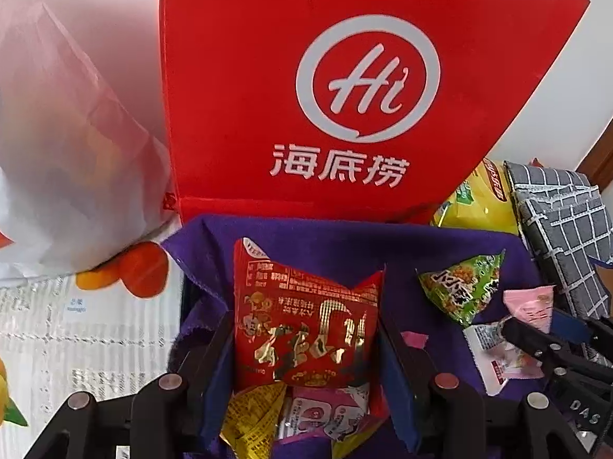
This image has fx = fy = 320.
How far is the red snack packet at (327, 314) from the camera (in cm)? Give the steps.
Physical size ≈ 4.6 cm
Edge pixels: (234, 314), (378, 315)
Apparent size = √((378 − 234)² + (315 − 314)²) = 144 px
Distance from the camera = focal length × physical size / apparent size = 320 × 4.6 / 144 = 10.2 cm
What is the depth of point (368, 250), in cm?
26.8
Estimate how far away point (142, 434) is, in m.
0.053
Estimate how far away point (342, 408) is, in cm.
15.0
